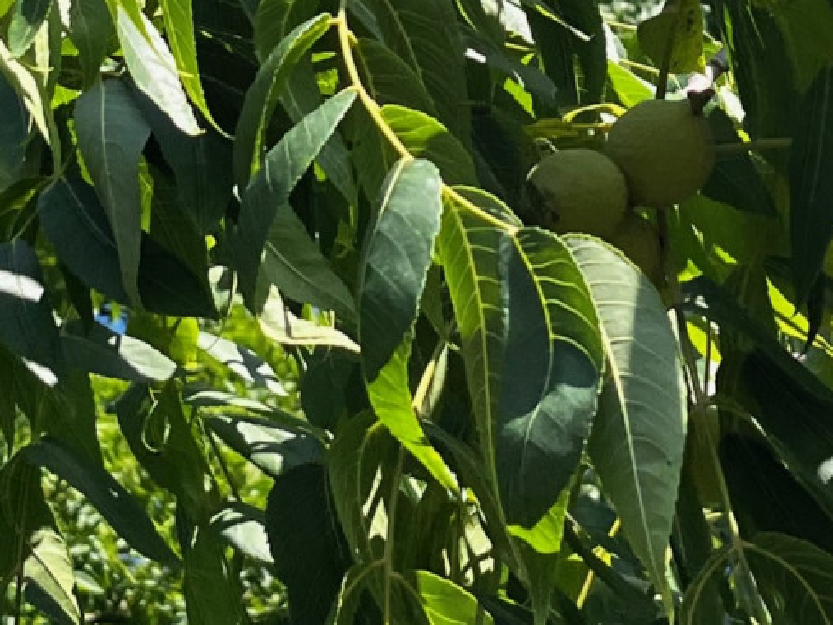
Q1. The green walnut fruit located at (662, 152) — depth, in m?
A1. 1.489 meters.

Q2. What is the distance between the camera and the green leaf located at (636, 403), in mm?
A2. 1248 millimeters.

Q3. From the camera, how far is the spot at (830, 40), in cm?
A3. 150.2 centimeters.

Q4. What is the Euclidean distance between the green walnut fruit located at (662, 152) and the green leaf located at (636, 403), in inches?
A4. 10.2 inches.

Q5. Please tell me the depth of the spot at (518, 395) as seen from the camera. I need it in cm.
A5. 123.8 centimeters.

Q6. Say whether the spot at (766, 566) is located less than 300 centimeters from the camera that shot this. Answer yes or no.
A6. Yes.

